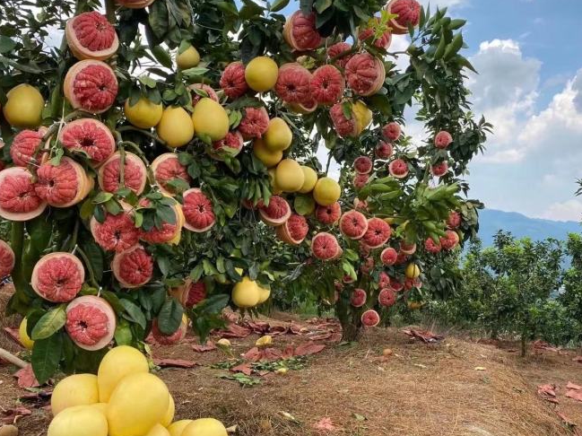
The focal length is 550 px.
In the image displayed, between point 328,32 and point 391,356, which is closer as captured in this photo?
point 328,32

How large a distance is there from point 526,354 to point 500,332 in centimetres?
182

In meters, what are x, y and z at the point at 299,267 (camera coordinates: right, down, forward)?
(0.05, 0.30, 3.33)

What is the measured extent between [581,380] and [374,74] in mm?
6366

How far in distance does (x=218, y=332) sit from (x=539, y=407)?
3692 millimetres

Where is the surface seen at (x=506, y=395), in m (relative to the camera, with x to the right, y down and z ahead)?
(1.65, 1.36, 4.25)

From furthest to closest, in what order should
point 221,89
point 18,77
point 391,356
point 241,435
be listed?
point 391,356, point 241,435, point 221,89, point 18,77

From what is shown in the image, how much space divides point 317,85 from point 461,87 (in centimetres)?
475

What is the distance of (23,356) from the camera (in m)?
4.47

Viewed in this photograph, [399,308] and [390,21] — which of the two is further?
[399,308]

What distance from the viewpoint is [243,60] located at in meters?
2.05

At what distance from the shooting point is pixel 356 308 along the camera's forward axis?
18.9 ft

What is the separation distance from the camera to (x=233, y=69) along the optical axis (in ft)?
6.77

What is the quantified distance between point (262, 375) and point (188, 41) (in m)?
3.03

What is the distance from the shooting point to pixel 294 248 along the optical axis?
4.23 meters

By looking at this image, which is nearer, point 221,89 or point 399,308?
point 221,89

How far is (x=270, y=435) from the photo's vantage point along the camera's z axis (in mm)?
2898

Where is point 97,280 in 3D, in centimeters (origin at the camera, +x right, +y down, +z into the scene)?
(-63, 20, 178)

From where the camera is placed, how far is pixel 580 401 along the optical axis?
5723 mm

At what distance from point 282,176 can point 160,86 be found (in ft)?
1.95

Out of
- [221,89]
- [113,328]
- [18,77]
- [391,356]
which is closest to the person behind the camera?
[113,328]

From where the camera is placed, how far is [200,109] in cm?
193

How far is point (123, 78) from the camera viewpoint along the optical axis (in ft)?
5.85
